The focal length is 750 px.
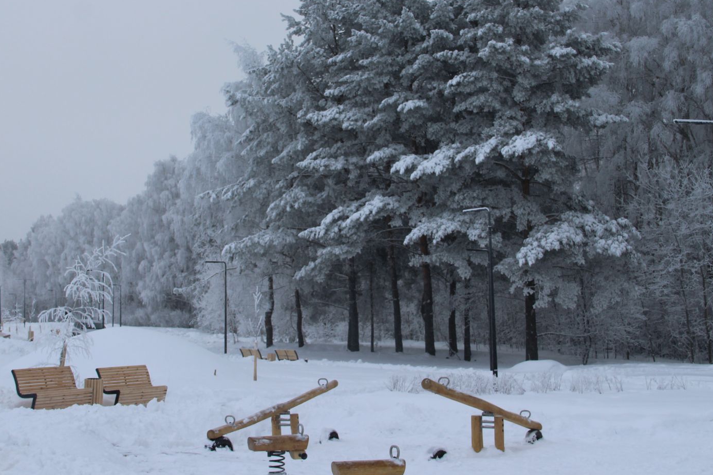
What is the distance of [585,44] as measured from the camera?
30.6 m

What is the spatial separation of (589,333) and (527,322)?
4.15m

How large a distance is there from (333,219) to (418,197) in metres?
4.12

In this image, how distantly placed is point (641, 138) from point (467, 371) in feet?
58.0

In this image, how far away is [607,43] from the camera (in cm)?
3111

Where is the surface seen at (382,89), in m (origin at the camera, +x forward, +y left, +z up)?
(33.49, -1.16, 6.65)

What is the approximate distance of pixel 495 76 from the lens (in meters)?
29.6

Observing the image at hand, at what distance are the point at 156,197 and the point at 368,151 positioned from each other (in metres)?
38.0

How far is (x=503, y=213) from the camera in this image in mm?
30259

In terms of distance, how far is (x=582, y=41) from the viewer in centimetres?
3049

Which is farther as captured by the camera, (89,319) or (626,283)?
(626,283)

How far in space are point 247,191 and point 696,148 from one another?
70.1ft

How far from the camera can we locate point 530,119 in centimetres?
3111

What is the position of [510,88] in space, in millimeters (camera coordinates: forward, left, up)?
(31116, -6435, 6215)

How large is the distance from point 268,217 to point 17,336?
3390 cm

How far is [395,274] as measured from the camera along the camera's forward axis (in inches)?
1426

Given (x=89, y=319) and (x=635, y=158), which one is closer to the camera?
(x=89, y=319)

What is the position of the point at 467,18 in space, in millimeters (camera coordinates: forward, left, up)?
(30486, -4562, 9001)

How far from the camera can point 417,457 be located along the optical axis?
10.4 m

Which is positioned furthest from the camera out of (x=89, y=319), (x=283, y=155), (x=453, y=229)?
(x=283, y=155)

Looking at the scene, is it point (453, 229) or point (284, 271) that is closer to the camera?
point (453, 229)

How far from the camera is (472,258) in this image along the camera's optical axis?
3150 cm

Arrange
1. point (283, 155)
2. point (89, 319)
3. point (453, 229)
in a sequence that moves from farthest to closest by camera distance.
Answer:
1. point (283, 155)
2. point (453, 229)
3. point (89, 319)
